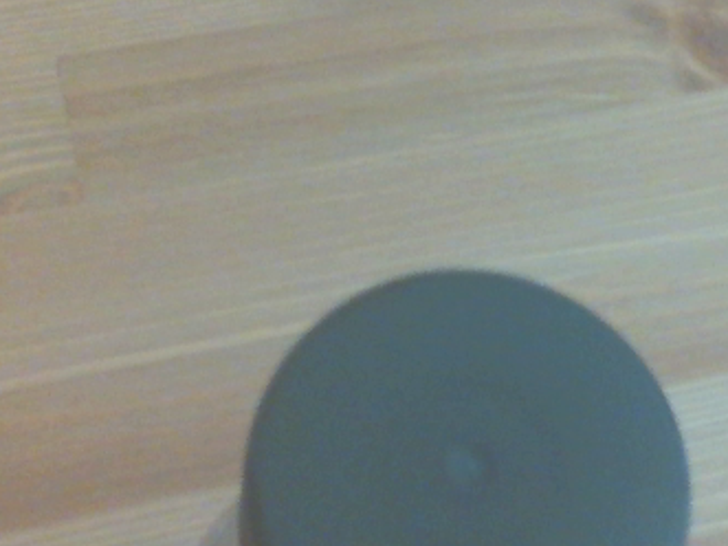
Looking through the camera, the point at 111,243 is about 13.4 inches away.
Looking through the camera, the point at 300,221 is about 13.5 inches away.
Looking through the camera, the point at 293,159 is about 13.8 inches away.
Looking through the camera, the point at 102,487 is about 12.3 inches away.
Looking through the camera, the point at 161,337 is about 12.9 inches away.
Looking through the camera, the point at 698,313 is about 13.1 inches away.
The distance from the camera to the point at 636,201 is 13.7 inches.
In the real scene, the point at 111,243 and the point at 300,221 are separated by 1.8 inches, point to point.
